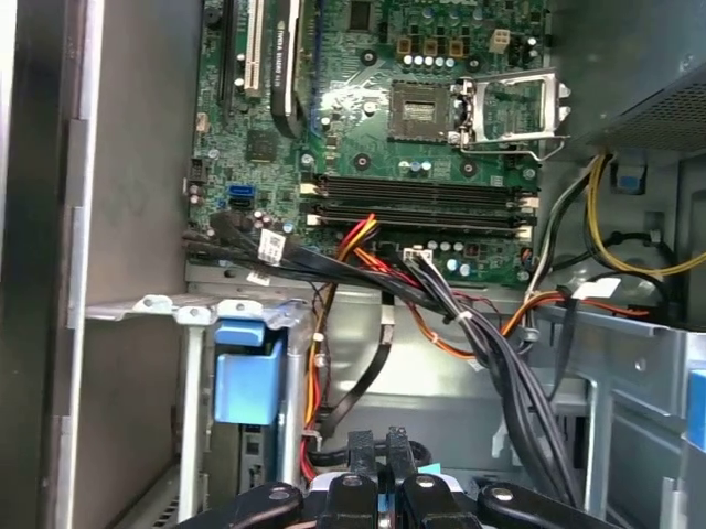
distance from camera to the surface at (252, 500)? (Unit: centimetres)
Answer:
9.8 cm
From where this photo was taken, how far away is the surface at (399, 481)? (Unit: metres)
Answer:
0.112 m
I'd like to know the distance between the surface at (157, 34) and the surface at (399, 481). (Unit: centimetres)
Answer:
26.2 cm
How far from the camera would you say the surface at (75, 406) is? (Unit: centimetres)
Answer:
15.8 cm
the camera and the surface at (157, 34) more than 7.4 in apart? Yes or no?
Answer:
yes
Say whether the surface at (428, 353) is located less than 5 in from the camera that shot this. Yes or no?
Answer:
no
